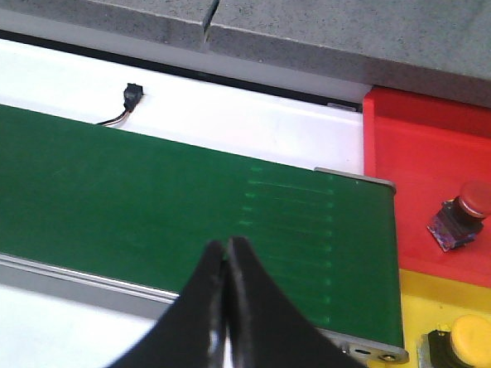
Going by the hand-eye camera, the hand must shift toward the yellow button down.
Projected onto the approach axis, the distance from the fingertips to the yellow button comes to 14.5cm.
